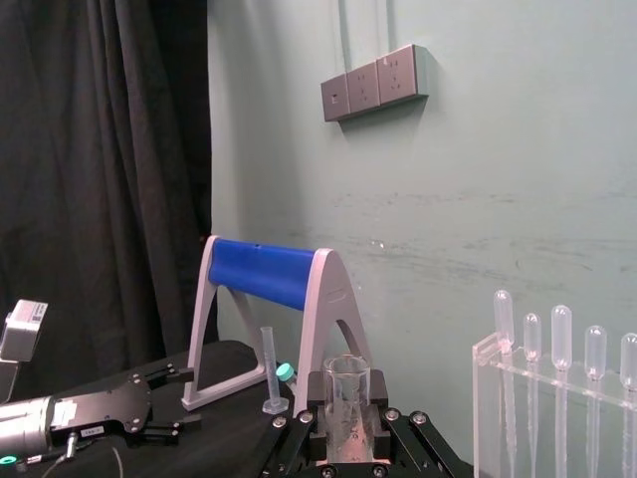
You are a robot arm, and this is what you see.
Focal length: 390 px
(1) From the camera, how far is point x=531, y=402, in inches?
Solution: I'd estimate 13.6 inches.
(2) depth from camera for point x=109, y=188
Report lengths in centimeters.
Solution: 103.6 centimeters or so.
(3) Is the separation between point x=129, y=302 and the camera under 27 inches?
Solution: No
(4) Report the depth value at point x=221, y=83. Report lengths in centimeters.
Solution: 131.7 centimeters.
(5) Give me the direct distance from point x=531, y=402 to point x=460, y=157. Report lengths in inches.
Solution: About 18.2 inches.
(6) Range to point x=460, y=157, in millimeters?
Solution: About 696 millimeters from the camera.
